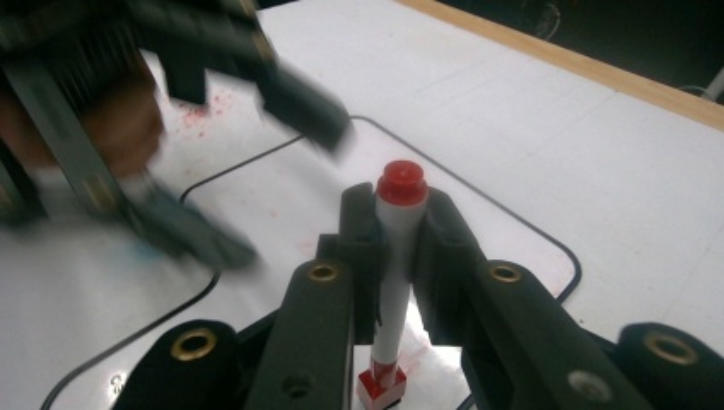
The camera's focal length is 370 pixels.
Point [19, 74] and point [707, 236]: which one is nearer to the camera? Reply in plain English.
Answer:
Between point [19, 74] and point [707, 236], the one that comes first in depth is point [19, 74].
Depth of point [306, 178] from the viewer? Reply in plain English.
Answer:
The camera's distance to point [306, 178] comes out to 0.255 meters.
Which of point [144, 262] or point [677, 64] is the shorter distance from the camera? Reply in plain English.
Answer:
Of point [677, 64] and point [144, 262], the one nearer the lens is point [144, 262].
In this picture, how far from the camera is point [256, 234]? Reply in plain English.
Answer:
Along the camera's viewing axis, point [256, 234] is 0.219 meters out.
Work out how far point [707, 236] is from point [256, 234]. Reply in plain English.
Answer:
distance from point [707, 236] to point [256, 234] is roughly 0.278 meters
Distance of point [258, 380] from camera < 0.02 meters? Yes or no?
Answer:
no
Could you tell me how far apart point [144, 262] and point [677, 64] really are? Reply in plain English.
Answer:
Going straight from point [144, 262] to point [677, 64] covers 1.823 meters.
